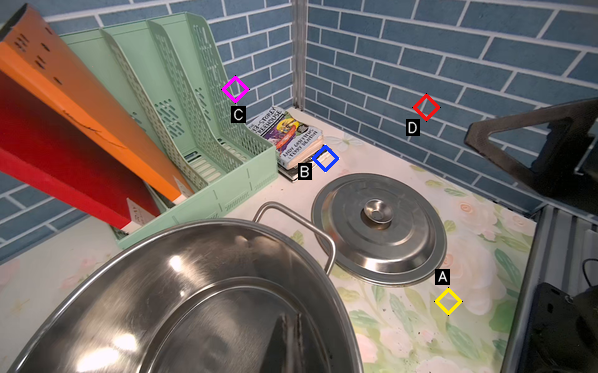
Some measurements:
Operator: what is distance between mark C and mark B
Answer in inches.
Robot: 12.4 inches
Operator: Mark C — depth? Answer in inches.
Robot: 23.3 inches
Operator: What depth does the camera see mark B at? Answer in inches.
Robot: 21.9 inches
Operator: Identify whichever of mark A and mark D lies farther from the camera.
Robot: mark D
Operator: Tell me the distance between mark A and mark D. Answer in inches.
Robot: 16.5 inches
